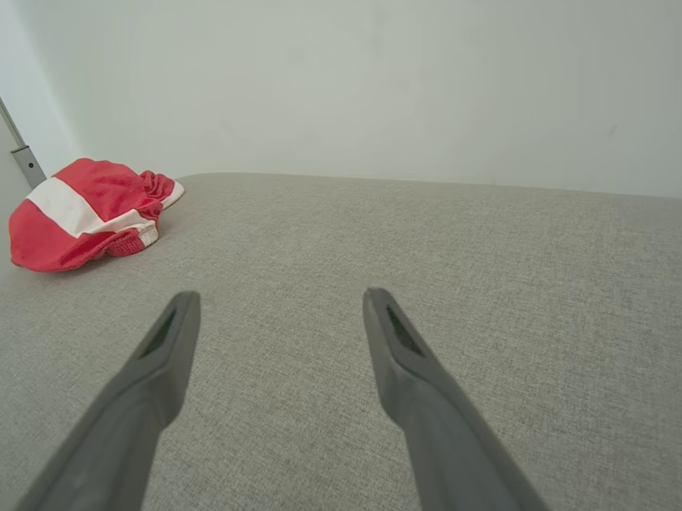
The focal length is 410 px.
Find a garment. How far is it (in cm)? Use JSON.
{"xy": [85, 216], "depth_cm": 39.9}
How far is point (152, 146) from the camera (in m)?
0.890
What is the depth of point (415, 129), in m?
0.562
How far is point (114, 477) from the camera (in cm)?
6.2
